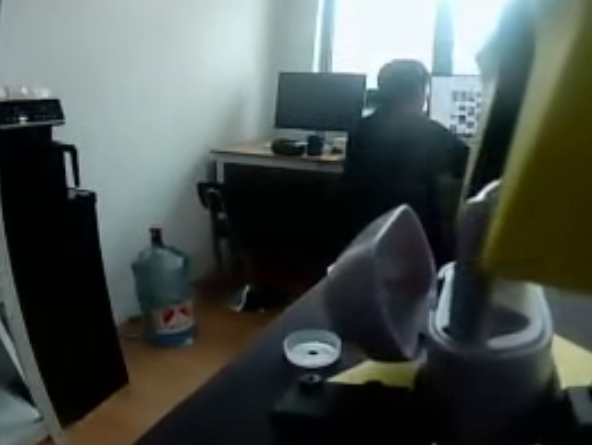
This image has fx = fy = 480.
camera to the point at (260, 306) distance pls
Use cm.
239.7 cm
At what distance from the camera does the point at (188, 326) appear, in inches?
80.4 in
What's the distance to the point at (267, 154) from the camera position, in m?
2.384 m
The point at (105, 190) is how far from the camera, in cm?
205.3 cm
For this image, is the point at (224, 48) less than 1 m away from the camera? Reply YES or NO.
NO
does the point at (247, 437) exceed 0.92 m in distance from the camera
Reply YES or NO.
NO
